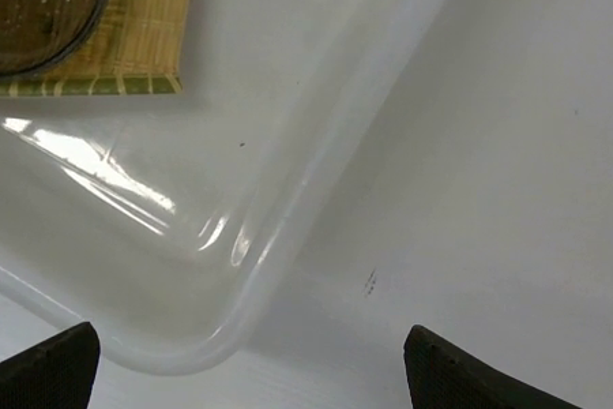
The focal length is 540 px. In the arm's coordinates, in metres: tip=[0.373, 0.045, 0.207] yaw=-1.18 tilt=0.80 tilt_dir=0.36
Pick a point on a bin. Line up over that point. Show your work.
Bin: pixel (218, 312)
Going straight down, the gripper lands at: (251, 303)
Offset right in the image ≈ -0.014 m
Offset up in the image ≈ -0.004 m
Image right, in the arm's axes = (cos(yaw), sin(yaw)) = (cos(-1.18), sin(-1.18)) = (0.381, -0.925)
Image up, in the arm's axes = (-sin(yaw), cos(yaw)) = (0.925, 0.381)
Move = offset right * image right + offset up * image up = -0.014 * (0.381, -0.925) + (-0.004) * (0.925, 0.381) = (-0.009, 0.011) m
Target = tip + move = (0.373, 0.045) + (-0.009, 0.011) = (0.364, 0.056) m
Distance to move = sqrt((-0.009)^2 + 0.011^2) = 0.014 m
Lined up already (within 0.02 m)? 0.014 < 0.02, so yes
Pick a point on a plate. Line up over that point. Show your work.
Plate: pixel (150, 26)
Going straight down, the gripper lands at: (251, 303)
Offset right in the image ≈ -0.058 m
Offset up in the image ≈ 0.143 m
Image right, in the arm's axes = (cos(yaw), sin(yaw)) = (cos(-1.18), sin(-1.18)) = (0.381, -0.925)
Image up, in the arm's axes = (-sin(yaw), cos(yaw)) = (0.925, 0.381)
Move = offset right * image right + offset up * image up = -0.058 * (0.381, -0.925) + 0.143 * (0.925, 0.381) = (0.110, 0.108) m
Target = tip + move = (0.373, 0.045) + (0.110, 0.108) = (0.483, 0.153) m
Distance to move = sqrt(0.110^2 + 0.108^2) = 0.154 m
Lined up already (within 0.02 m)? 0.154 >= 0.02, so no
